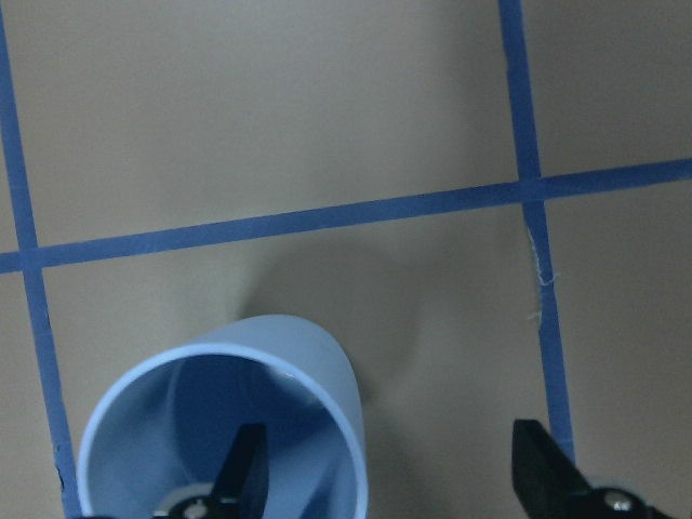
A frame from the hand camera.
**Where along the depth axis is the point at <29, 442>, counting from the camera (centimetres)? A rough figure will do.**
25 cm from the camera.

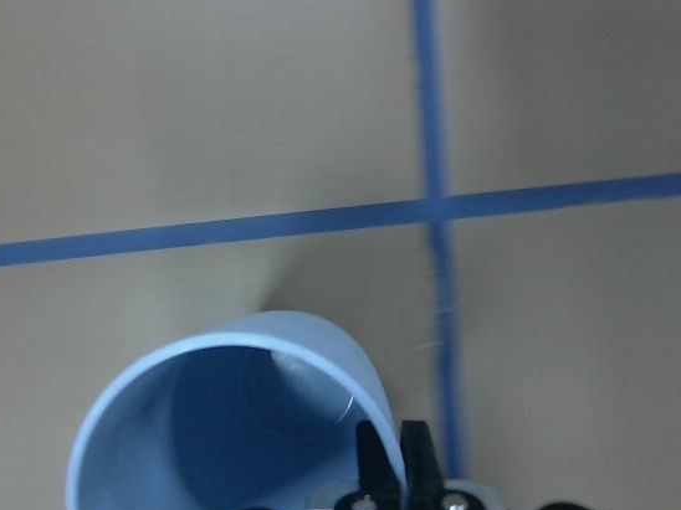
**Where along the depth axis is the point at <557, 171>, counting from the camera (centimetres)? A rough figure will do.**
25 cm from the camera.

